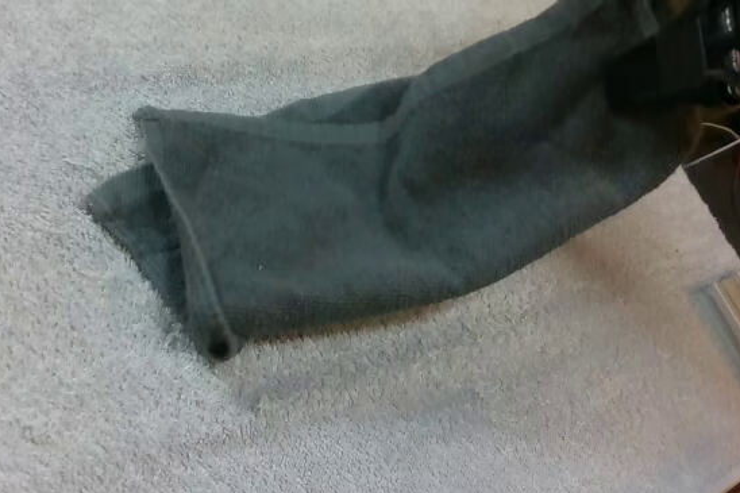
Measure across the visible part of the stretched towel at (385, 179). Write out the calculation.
Physical size ≈ 21.4 cm
Edges: (125, 249), (628, 114)
Size in pixels = √((628 − 125)² + (249 − 114)²) = 521 px
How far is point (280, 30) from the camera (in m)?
0.43
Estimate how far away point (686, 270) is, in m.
0.52
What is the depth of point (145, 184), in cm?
34.4
